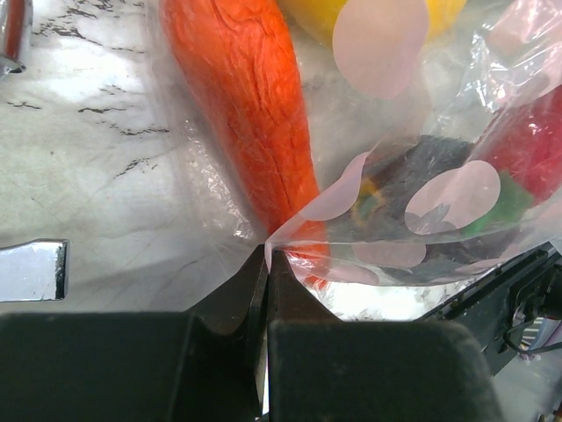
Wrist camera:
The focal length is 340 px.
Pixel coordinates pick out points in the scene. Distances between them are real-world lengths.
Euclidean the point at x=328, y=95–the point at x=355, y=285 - 4.5 inches
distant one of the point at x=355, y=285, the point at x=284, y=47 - The point at x=355, y=285
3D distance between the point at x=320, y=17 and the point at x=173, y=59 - 2.2 inches
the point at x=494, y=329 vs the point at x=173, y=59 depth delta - 10.1 inches
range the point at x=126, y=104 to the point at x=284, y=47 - 2.2 inches
